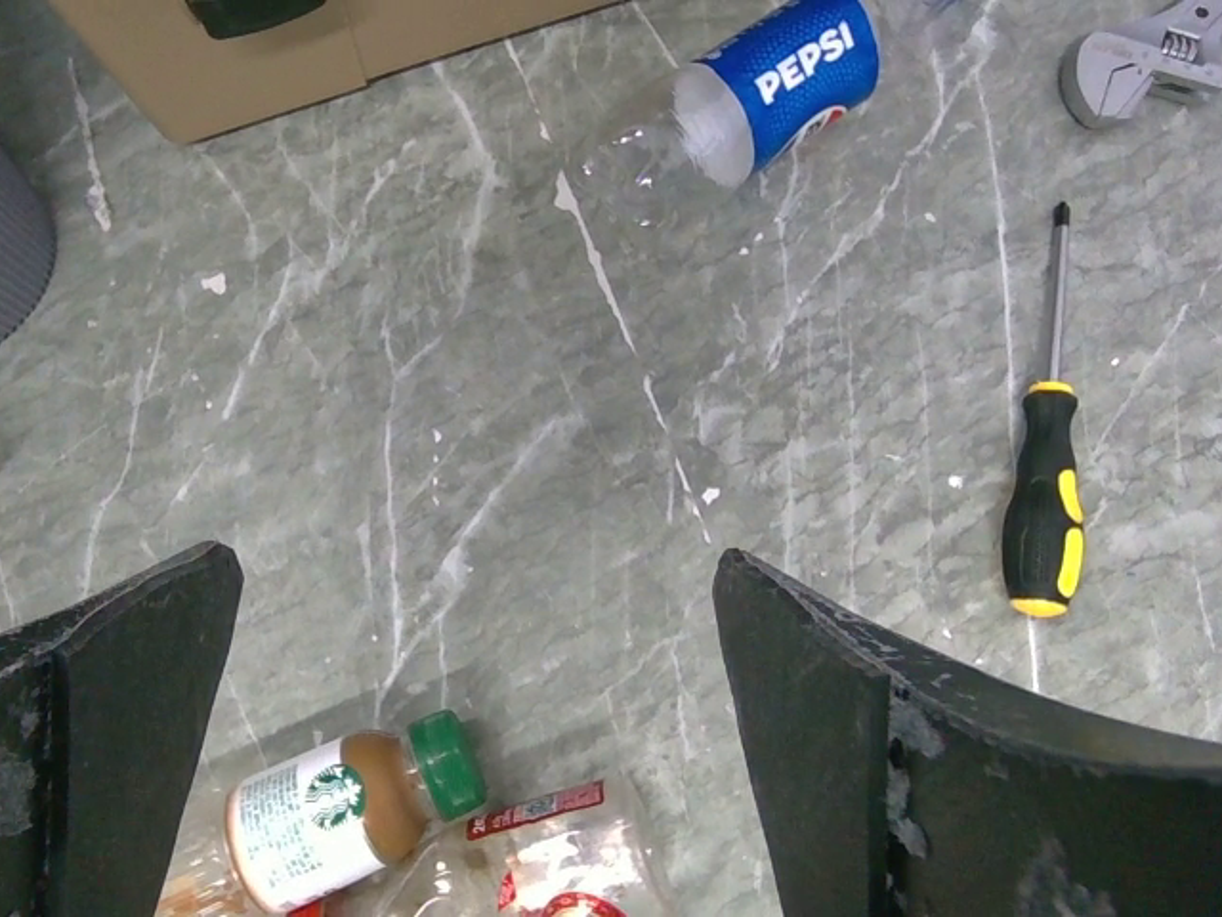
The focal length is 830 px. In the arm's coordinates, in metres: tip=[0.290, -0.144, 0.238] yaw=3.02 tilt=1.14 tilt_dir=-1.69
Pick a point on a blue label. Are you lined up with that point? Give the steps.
Blue label: pixel (799, 65)
Spot straight below the gripper: (499, 628)
Error right in the image ≈ 0.129 m
Error up in the image ≈ 0.238 m
Image right, in the arm's axes = (cos(yaw), sin(yaw)) = (cos(3.02), sin(3.02)) = (-0.993, 0.121)
Image up, in the arm's axes = (-sin(yaw), cos(yaw)) = (-0.121, -0.993)
Move = error right × image right + error up × image up = 0.129 × (-0.993, 0.121) + 0.238 × (-0.121, -0.993) = (-0.157, -0.221) m
Target = tip + move = (0.290, -0.144) + (-0.157, -0.221) = (0.133, -0.365) m
Distance to move = √((-0.157)² + (-0.221)²) = 0.271 m
Lined up (within 0.02 m)? 0.271 ≥ 0.02, so no
